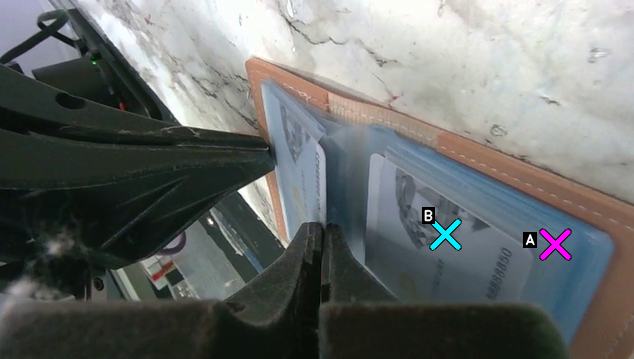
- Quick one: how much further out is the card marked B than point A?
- approx. 2.2 cm
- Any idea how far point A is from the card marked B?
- approx. 2.8 cm
